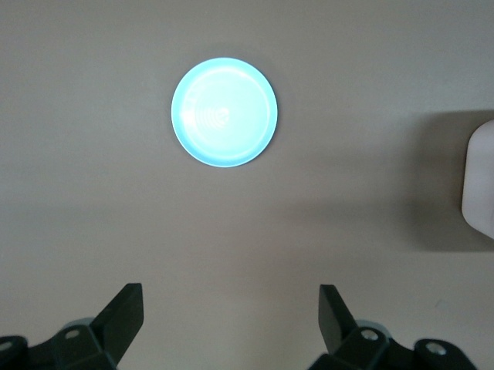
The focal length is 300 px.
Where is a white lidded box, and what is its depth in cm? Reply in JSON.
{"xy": [480, 185], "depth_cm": 47.7}
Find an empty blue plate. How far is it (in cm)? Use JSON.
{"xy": [224, 112], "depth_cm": 53.2}
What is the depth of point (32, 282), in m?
0.616
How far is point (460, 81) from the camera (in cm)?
50.7
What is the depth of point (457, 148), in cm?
52.7
